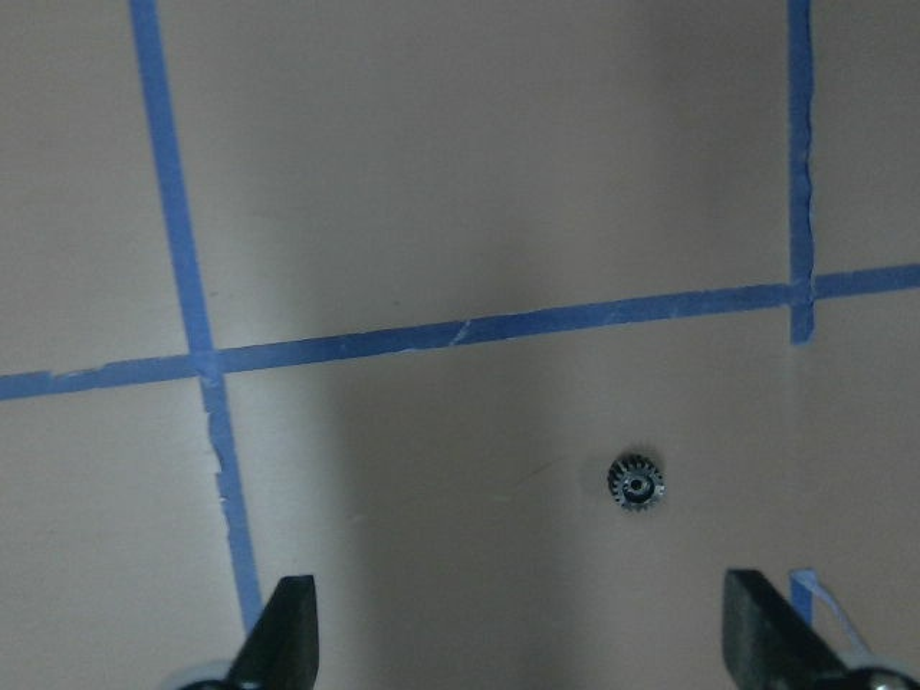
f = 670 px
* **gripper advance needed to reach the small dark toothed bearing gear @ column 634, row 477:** 0.12 m
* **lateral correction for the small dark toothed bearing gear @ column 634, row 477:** Right
